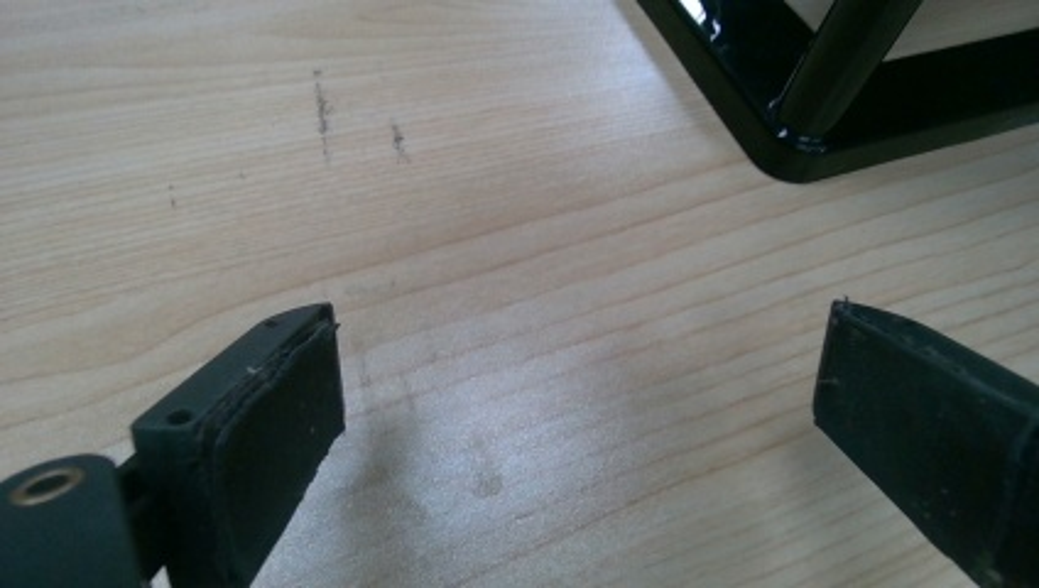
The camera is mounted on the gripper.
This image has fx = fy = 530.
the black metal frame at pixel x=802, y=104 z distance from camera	140 mm
